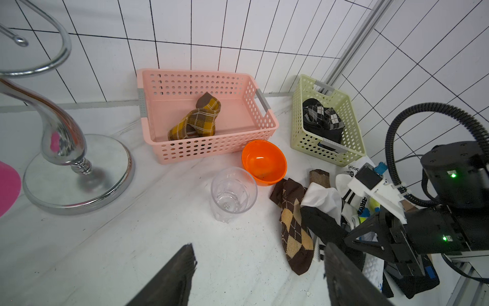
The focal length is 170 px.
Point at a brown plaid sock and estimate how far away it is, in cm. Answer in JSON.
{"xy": [298, 245], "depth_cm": 35.8}
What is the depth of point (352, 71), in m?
0.695
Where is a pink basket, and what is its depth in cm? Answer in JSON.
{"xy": [170, 90], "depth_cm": 45.7}
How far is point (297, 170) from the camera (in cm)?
48.1
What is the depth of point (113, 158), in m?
0.325
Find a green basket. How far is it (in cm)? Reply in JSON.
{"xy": [347, 152], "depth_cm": 48.5}
